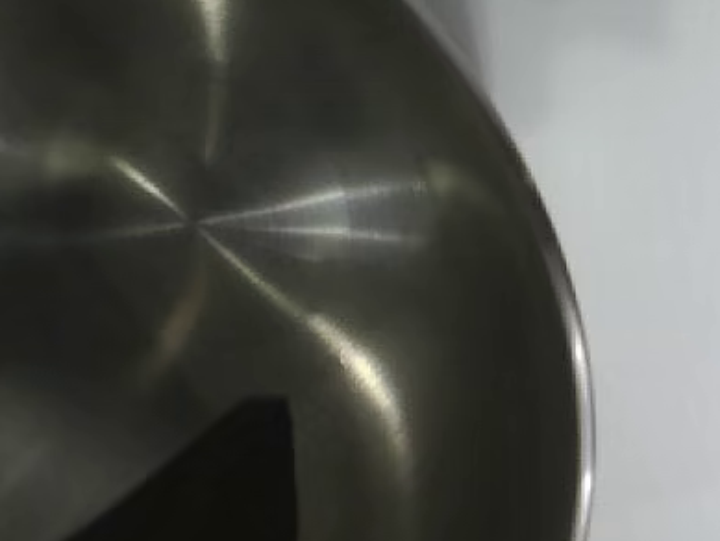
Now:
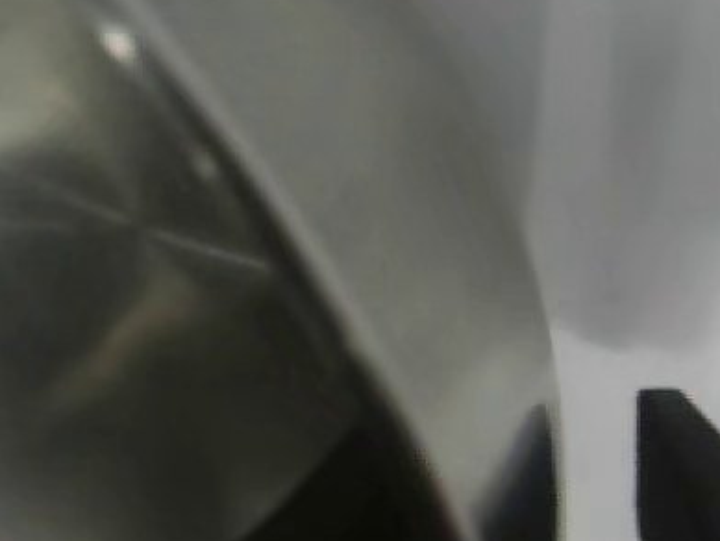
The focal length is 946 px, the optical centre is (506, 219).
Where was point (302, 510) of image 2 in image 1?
on the gripper
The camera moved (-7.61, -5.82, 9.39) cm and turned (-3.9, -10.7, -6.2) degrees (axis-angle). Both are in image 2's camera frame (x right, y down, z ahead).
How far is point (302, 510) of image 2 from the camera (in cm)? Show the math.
Same point in image 1: it moves with the camera, so can't triangulate
Depth by eye ≈ 8.9 cm
